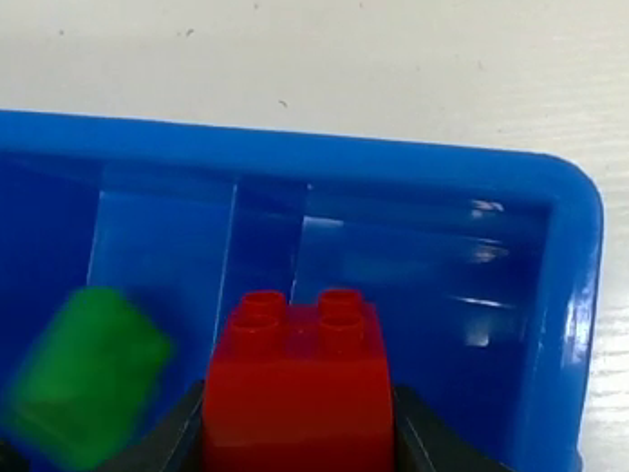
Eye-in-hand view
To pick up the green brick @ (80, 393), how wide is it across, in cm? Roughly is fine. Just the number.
4
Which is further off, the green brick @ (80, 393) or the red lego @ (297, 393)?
green brick
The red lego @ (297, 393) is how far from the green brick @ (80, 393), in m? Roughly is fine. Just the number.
0.11
